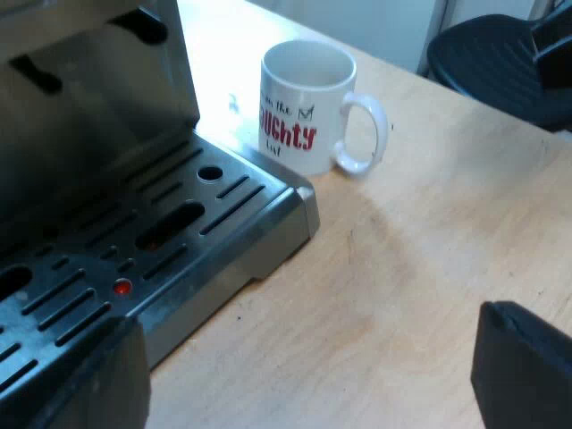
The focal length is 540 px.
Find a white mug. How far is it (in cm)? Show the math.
Position in the image: (308, 103)
Edge pixels: (323, 41), (323, 172)
Span in the image = 172 - 41 = 131 px
Actual span ≈ 11.4 cm
Distance from the camera = focal length * actual span / span in the image = 540 * 11.4 / 131 = 47.0 cm
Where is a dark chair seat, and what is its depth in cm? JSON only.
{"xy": [500, 63], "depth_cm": 103.2}
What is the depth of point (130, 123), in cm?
38.8
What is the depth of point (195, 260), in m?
0.341
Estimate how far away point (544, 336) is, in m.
0.097
